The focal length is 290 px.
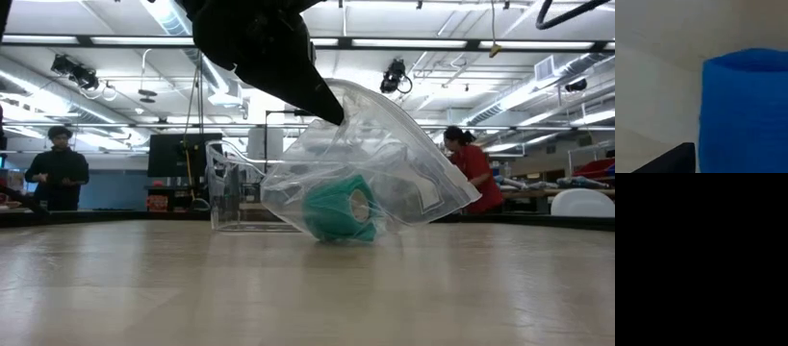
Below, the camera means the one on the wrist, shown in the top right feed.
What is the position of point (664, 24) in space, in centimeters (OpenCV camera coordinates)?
(-1.7, -2.9, 14.3)

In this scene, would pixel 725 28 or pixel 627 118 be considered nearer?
pixel 725 28

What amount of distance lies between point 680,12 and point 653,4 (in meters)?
0.013

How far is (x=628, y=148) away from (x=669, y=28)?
72 mm

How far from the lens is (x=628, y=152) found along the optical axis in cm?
17.0

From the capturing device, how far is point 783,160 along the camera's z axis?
102 mm

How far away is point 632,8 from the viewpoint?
14.3 cm

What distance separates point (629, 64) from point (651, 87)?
0.015m

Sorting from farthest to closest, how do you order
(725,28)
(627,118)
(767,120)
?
1. (627,118)
2. (725,28)
3. (767,120)

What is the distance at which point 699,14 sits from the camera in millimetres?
138

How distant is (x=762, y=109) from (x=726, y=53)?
5.2 cm

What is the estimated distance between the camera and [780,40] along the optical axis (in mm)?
134

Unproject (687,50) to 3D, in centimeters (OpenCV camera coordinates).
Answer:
(-0.6, -1.7, 14.4)

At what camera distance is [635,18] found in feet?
0.474

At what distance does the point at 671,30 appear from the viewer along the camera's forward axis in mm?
143

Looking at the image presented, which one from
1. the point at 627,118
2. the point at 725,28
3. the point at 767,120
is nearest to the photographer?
the point at 767,120

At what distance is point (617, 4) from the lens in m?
0.144

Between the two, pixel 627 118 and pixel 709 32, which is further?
pixel 627 118

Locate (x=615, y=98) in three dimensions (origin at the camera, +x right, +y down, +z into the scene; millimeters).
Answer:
(-44, 7, 160)

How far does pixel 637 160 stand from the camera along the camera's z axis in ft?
0.559

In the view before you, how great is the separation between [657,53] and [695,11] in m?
0.028
